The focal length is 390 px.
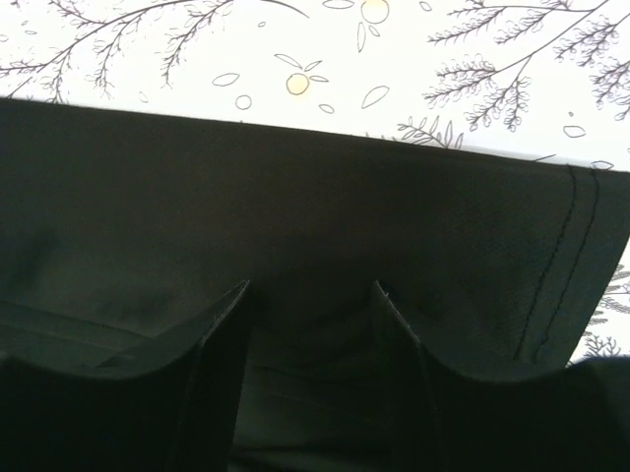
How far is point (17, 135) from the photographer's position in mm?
169

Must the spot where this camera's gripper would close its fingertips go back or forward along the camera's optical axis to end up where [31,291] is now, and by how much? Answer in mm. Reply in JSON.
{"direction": "forward", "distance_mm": 32}

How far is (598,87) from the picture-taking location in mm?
126

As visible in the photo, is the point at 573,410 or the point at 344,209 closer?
the point at 573,410

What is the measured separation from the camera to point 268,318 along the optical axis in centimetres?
16.0

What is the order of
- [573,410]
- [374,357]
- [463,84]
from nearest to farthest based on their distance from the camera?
[573,410] → [463,84] → [374,357]

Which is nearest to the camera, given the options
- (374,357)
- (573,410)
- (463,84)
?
(573,410)

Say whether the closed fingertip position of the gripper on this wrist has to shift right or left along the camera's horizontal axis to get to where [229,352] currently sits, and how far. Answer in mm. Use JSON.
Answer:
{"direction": "left", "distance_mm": 22}

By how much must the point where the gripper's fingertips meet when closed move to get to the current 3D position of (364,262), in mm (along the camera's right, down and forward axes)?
(20, -11, -1)

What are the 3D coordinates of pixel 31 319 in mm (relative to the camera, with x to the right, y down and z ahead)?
(-136, 38, 183)

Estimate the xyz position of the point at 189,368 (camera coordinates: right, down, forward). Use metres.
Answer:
(-0.025, 0.025, 0.075)

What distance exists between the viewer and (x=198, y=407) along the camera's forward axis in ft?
0.26

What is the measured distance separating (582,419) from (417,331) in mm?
58

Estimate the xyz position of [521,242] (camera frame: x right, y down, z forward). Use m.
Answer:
(0.073, 0.001, 0.135)

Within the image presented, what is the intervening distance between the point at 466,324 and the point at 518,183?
5.5 cm

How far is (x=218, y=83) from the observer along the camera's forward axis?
150 millimetres

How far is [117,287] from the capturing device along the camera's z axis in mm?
170

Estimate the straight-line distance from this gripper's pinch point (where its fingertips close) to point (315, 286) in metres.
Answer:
0.004

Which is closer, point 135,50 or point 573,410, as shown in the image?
point 573,410

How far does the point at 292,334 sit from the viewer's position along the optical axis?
0.16m

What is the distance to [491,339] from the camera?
14.3 centimetres

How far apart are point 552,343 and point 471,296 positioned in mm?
34

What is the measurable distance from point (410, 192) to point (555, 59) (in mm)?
64

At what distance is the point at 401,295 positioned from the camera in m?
0.15

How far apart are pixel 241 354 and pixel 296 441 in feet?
0.23

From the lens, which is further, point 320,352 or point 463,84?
point 320,352
